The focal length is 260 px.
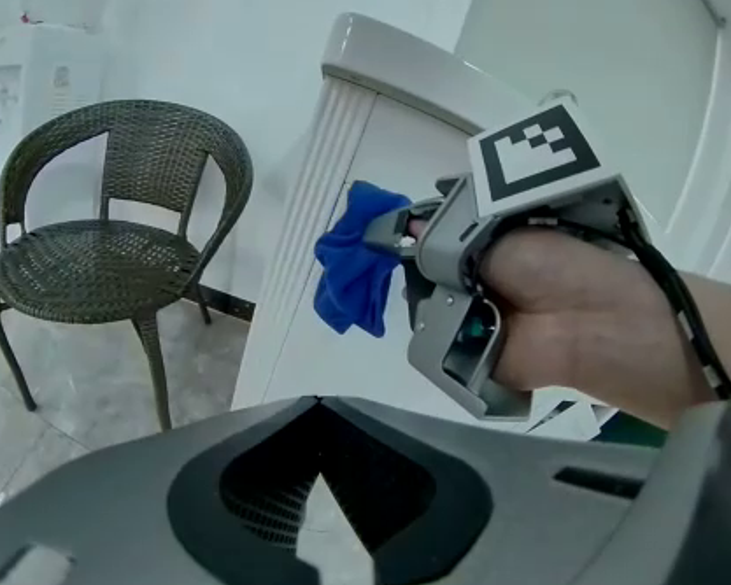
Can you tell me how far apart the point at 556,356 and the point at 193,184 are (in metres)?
0.73

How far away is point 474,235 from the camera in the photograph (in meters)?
0.12

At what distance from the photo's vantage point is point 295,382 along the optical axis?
41.2cm

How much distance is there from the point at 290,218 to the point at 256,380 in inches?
11.10

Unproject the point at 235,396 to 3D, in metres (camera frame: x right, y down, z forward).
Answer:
(-0.226, 0.192, 0.424)

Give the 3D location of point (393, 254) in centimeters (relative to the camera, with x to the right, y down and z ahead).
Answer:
(2.3, -3.0, 21.3)

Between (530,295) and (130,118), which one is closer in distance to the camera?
(530,295)

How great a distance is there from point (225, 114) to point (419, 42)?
66.9cm

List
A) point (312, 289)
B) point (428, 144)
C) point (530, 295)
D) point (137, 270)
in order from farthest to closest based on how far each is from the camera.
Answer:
point (137, 270) → point (312, 289) → point (428, 144) → point (530, 295)

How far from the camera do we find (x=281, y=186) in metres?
0.70

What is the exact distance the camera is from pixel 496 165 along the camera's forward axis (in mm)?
122

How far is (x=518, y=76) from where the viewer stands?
2.264ft

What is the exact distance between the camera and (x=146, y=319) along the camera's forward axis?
1.069ft

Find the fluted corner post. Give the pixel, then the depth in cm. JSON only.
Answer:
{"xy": [325, 214], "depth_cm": 27.1}

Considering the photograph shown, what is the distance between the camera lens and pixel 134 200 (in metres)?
0.50

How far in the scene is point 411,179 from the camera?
0.26 meters

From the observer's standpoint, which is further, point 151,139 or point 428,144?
point 151,139

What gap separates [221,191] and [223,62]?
37.9 centimetres
